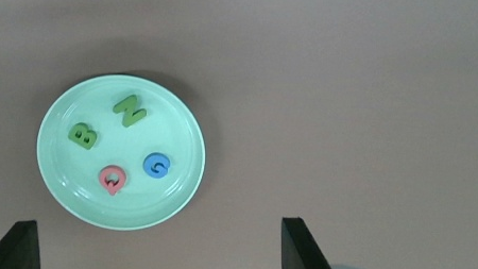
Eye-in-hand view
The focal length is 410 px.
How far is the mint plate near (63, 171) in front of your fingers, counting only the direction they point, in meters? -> That'd be 0.331 m.
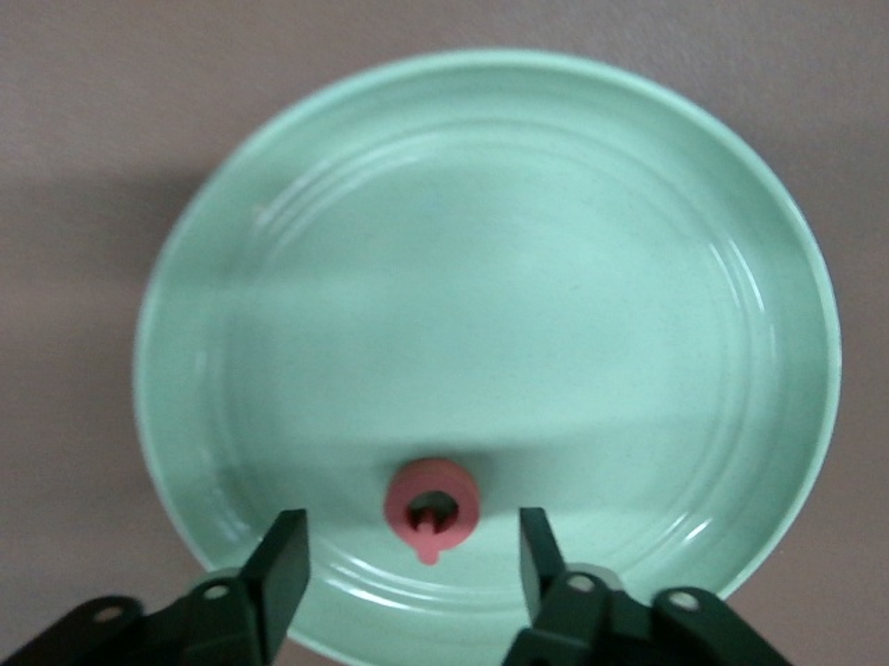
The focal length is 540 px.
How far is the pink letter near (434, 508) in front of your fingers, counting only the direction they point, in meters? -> That'd be 0.018 m.
